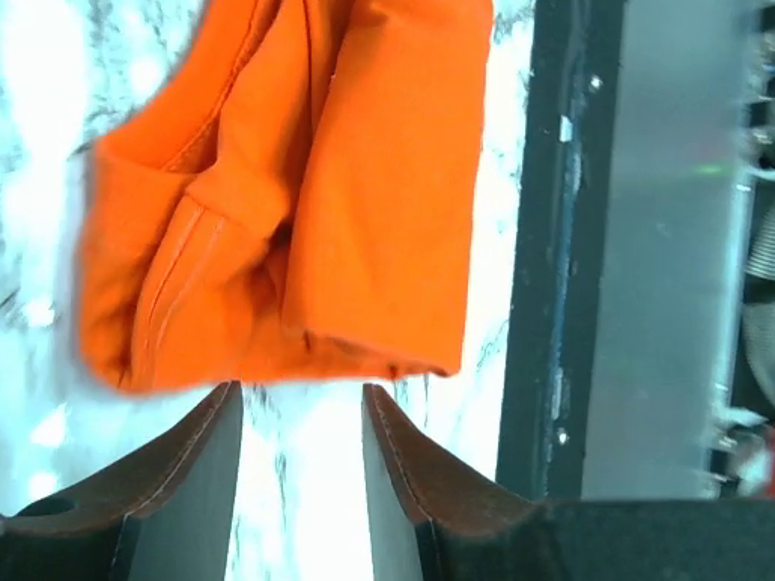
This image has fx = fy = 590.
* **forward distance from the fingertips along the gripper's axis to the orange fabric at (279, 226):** 0.068 m.
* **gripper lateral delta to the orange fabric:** Left by 0.010 m.
